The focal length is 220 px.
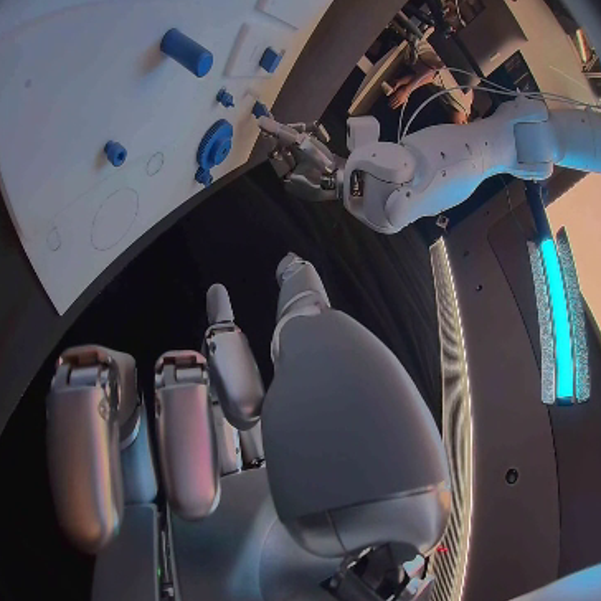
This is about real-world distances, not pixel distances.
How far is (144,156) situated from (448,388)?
6.052 feet

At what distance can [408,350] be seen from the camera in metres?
1.24

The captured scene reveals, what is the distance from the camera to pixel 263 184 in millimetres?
876

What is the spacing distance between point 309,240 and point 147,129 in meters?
0.82

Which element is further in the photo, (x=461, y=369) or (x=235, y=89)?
(x=461, y=369)

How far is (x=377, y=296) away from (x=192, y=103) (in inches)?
44.74

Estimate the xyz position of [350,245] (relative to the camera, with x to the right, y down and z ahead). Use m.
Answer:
(0.270, -0.240, 1.183)

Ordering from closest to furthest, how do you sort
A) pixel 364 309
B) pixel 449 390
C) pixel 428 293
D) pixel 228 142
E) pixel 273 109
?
pixel 228 142 → pixel 273 109 → pixel 364 309 → pixel 449 390 → pixel 428 293

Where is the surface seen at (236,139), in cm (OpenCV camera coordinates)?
(-10.0, -21.8, 33.2)

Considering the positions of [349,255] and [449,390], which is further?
[449,390]

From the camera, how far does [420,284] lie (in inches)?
69.09

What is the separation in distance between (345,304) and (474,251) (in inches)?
69.64

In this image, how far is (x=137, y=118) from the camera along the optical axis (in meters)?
0.13

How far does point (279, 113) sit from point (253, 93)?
0.15m

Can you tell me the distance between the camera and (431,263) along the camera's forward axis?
7.571 ft

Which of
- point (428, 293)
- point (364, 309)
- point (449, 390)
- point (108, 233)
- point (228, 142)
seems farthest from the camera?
point (428, 293)

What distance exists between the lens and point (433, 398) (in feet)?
4.34

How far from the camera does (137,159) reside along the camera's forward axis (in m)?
0.16

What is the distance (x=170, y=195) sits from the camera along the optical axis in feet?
0.85

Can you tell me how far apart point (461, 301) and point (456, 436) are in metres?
0.96

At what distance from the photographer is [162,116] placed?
159 millimetres

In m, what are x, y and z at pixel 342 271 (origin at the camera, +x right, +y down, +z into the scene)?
(0.195, -0.109, 1.034)

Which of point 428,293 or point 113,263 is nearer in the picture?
point 113,263
